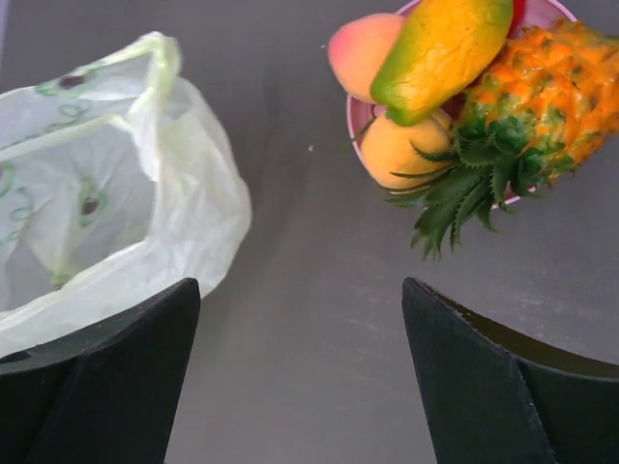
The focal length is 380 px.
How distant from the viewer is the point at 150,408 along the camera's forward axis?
0.102 meters

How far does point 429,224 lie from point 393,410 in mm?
212

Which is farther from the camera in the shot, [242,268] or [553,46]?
[242,268]

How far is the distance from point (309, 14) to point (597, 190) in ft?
1.051

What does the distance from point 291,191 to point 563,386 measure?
0.357 m

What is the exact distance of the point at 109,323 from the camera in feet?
0.317

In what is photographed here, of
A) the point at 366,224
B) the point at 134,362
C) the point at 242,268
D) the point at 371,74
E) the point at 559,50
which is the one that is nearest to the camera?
the point at 134,362

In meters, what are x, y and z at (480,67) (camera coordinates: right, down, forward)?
(0.111, -0.109, 0.244)

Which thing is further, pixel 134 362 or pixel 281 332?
pixel 281 332

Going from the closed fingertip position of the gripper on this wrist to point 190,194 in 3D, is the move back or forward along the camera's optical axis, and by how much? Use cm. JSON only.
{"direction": "forward", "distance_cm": 13.2}

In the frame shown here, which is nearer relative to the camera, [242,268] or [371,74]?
[371,74]

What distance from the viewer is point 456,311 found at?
0.107 meters

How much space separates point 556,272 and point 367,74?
0.758 feet

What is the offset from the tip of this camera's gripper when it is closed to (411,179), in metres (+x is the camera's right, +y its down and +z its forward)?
(0.081, -0.062, 0.138)

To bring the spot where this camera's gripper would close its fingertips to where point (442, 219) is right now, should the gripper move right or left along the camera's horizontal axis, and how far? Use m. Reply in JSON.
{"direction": "right", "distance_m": 0.092}

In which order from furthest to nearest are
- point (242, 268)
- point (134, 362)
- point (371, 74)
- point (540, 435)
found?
point (242, 268) → point (371, 74) → point (134, 362) → point (540, 435)

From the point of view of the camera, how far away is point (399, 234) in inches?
14.41

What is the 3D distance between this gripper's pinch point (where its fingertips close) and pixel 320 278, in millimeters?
245

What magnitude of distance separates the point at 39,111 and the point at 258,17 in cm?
24.2

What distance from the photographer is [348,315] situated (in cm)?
38.2

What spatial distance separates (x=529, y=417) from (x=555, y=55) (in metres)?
0.251

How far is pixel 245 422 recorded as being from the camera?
42.1 centimetres

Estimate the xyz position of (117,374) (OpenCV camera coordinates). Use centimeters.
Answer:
(-4.3, 3.1, 8.4)

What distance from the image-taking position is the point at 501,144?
9.77 inches

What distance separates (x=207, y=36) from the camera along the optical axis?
0.438m

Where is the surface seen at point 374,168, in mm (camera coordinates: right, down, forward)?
(53, -54, 309)

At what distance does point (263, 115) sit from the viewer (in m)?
0.414
